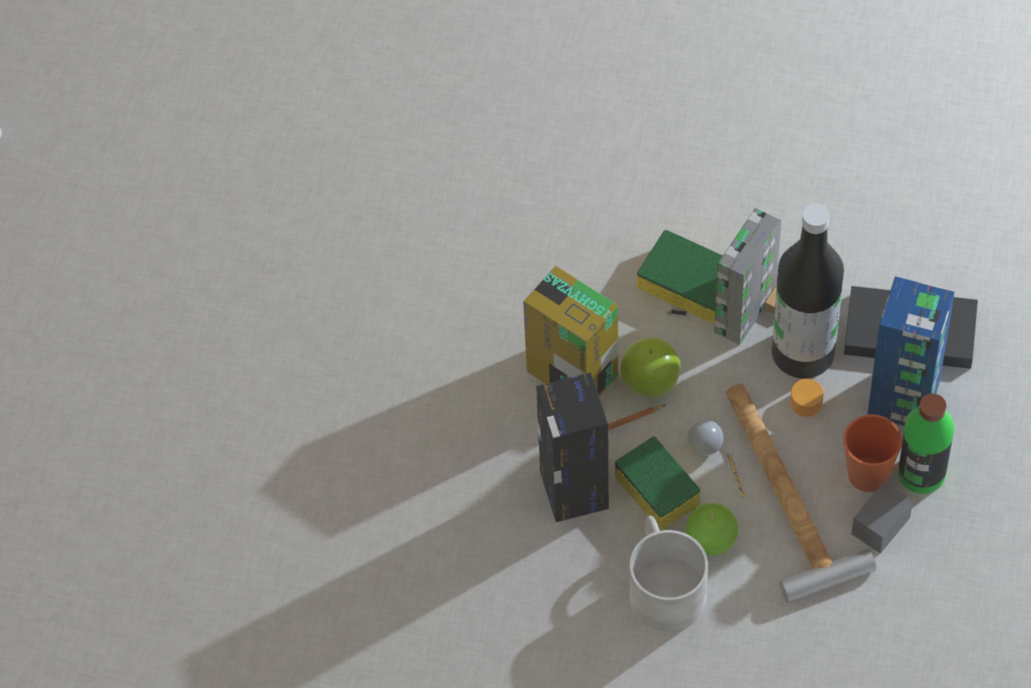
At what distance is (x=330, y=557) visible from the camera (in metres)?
3.773

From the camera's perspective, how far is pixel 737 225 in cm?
399.2

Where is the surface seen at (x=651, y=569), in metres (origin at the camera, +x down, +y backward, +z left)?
(0.260, -3.748, -0.157)

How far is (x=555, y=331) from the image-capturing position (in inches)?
147.91

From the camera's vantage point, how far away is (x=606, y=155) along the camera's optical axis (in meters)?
4.050

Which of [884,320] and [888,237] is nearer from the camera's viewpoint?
[884,320]

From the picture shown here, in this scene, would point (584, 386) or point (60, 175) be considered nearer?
point (584, 386)

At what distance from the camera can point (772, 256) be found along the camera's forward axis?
12.631ft

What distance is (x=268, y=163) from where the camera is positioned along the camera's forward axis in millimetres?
4059

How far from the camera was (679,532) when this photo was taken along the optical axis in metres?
3.685

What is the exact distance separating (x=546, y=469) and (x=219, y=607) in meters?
0.410

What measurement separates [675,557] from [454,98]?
2.347 ft

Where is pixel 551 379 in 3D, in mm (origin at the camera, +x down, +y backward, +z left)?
(42, -3862, -43)

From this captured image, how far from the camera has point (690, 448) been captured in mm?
3812

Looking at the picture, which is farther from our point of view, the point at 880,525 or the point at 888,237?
the point at 888,237

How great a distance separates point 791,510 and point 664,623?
0.680 ft

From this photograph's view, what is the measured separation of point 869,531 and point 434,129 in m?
0.785
